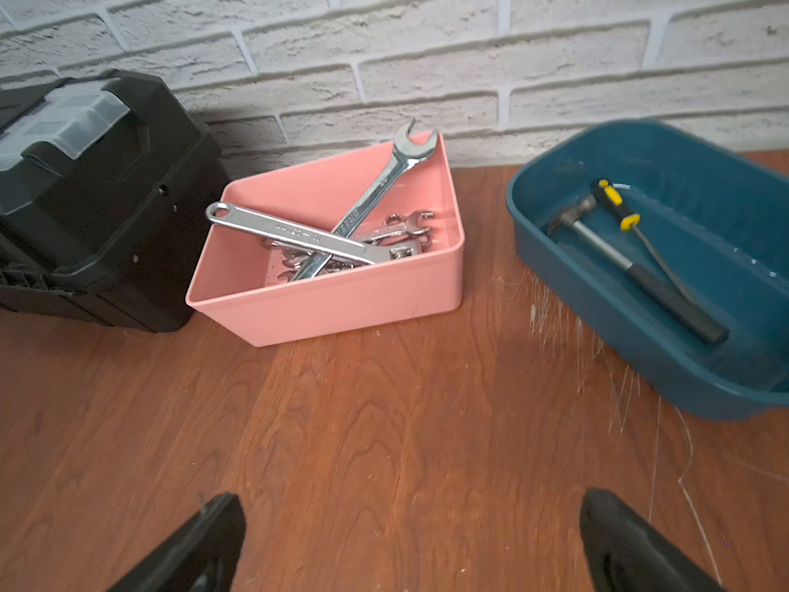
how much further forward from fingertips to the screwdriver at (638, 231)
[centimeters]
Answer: About 26.4 cm
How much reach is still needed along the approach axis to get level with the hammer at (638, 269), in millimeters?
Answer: About 228 mm
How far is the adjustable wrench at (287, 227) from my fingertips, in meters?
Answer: About 0.322 m
